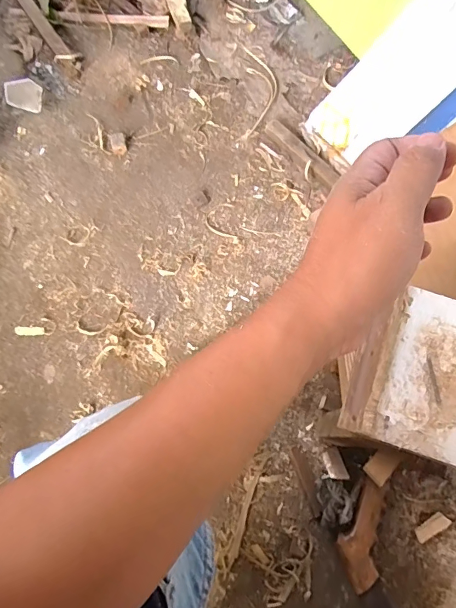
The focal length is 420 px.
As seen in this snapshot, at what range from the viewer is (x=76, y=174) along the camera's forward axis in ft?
2.90

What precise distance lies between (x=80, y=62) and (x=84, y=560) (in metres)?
1.08

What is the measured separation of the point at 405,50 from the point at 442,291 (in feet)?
1.50

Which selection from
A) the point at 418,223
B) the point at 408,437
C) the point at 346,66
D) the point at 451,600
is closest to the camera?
the point at 418,223

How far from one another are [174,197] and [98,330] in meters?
0.31

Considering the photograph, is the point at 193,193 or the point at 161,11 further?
the point at 161,11

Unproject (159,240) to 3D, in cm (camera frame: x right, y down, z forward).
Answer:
(-13.5, -12.4, 83.6)

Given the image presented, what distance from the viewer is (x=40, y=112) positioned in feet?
3.10

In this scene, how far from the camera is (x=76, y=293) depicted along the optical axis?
808mm

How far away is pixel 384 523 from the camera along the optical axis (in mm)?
674

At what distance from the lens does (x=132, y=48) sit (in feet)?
3.29

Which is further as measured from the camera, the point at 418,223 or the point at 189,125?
the point at 189,125

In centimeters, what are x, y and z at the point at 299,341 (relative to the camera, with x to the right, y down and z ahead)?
(3.4, 1.8, 20.4)

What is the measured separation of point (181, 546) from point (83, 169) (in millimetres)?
833

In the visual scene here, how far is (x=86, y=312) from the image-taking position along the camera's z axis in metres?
0.79

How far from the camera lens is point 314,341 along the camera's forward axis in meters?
0.21

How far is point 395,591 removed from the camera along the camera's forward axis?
651 mm

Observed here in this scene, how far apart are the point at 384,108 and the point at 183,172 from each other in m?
0.41

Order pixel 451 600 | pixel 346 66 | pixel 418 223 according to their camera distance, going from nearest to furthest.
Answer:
pixel 418 223 < pixel 451 600 < pixel 346 66

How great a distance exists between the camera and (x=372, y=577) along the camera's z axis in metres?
0.61

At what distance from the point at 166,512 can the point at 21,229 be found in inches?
30.99

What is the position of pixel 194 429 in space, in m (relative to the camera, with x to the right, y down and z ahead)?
(-0.016, 0.059, 0.198)

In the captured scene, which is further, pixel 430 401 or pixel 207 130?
pixel 207 130
